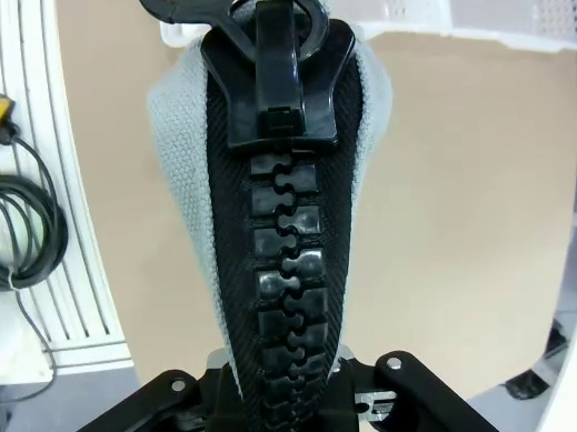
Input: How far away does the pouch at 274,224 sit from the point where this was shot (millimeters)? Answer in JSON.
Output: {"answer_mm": 76}
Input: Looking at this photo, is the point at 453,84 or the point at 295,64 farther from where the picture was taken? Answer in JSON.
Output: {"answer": "point at 453,84"}
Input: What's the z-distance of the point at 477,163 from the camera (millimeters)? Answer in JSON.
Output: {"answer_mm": 410}
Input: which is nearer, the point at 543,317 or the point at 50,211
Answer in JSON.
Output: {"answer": "point at 50,211"}
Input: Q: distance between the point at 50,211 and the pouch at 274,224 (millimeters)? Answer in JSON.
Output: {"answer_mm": 433}
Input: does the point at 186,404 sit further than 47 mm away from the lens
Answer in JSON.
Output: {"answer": true}
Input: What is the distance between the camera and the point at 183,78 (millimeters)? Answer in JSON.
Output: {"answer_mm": 83}
